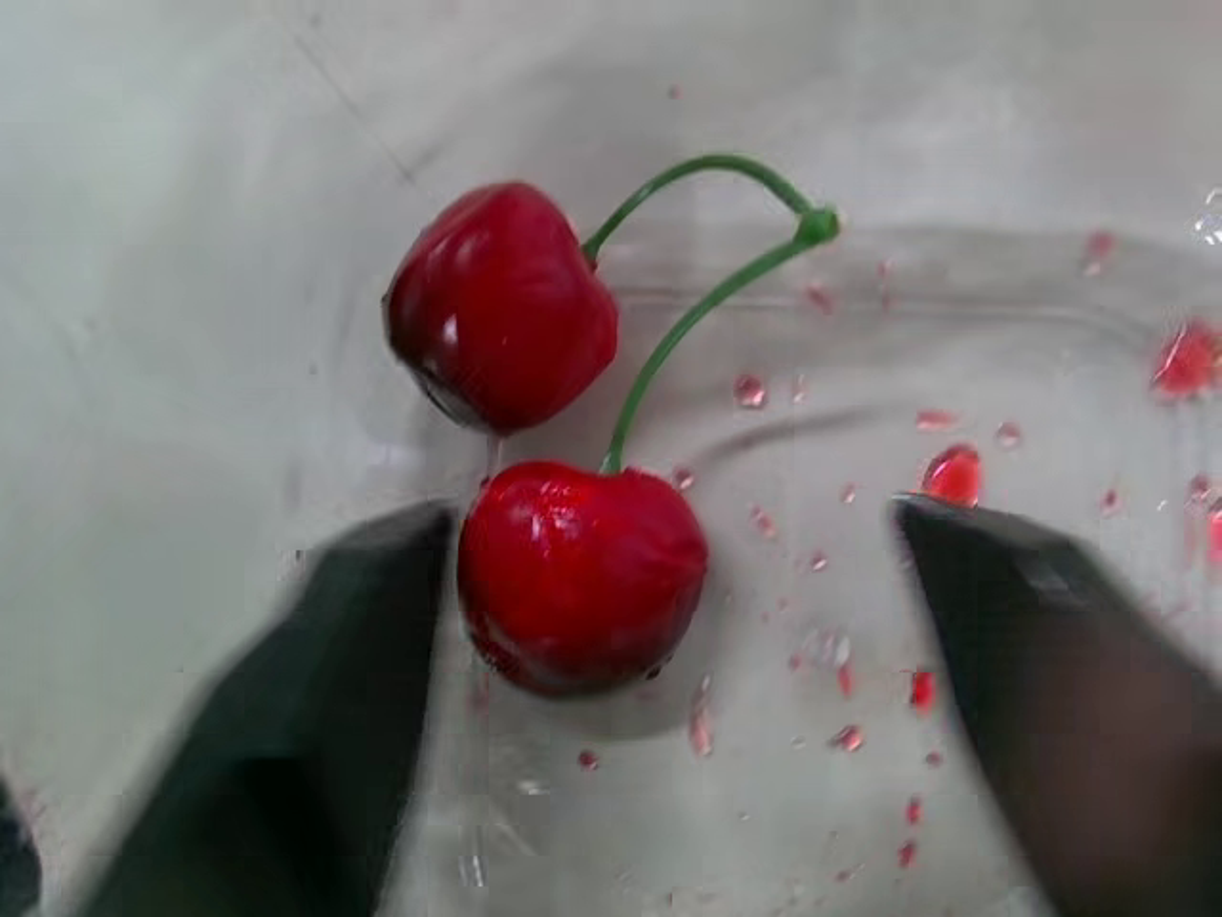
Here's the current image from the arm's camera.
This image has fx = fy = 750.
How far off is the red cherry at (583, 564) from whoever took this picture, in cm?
8.9 centimeters
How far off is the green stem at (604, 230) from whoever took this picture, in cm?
11.5 centimeters
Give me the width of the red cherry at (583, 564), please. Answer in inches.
1.2 inches
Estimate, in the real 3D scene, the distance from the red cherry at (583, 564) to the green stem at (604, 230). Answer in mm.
54 millimeters
